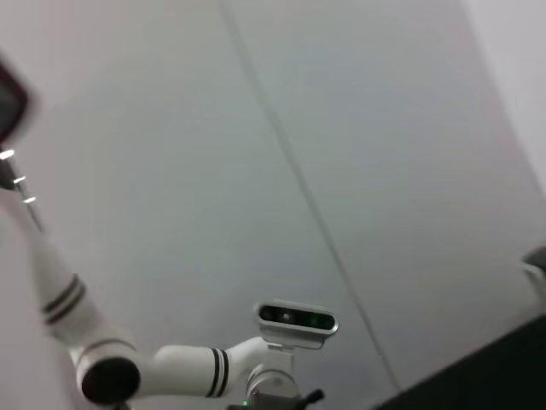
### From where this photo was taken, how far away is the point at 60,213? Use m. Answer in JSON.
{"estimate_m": 0.788}

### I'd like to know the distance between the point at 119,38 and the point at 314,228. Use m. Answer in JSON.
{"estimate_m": 0.431}

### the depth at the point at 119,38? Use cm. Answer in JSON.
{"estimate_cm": 81.7}

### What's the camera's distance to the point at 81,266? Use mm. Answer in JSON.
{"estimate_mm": 787}

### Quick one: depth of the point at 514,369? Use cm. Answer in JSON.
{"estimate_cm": 77.7}

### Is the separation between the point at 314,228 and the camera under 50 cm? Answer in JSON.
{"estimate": false}

